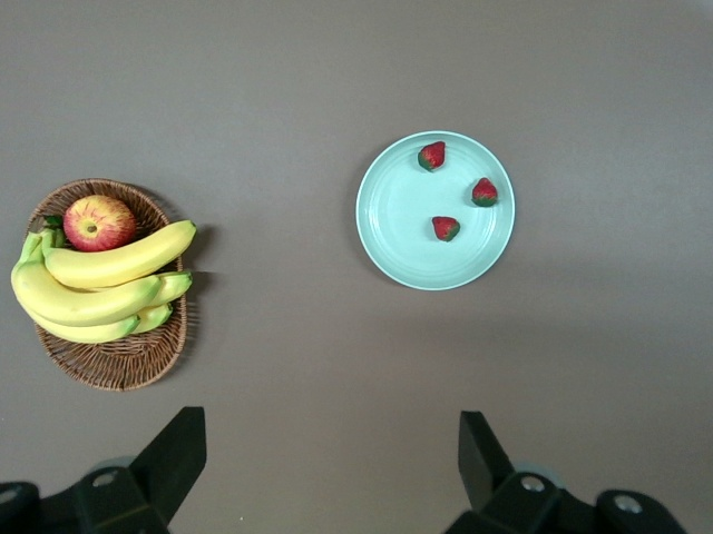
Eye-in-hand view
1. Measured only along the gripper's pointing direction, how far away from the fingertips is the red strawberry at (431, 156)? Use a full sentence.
The forward distance from the fingertips along the gripper's pointing direction to the red strawberry at (431, 156) is 37.8 cm.
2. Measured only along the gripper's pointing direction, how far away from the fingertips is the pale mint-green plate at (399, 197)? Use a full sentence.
The forward distance from the fingertips along the gripper's pointing direction to the pale mint-green plate at (399, 197) is 40.8 cm.
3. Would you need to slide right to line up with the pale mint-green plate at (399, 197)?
Yes.
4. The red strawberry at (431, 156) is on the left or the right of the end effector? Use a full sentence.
From the hand's current position, the red strawberry at (431, 156) is to the right.
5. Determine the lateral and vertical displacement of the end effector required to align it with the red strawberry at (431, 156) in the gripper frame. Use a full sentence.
Aligning the claw with the red strawberry at (431, 156) in gripper coordinates takes 9.7 cm right and 17.1 cm up.
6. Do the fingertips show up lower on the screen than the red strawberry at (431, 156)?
Yes.
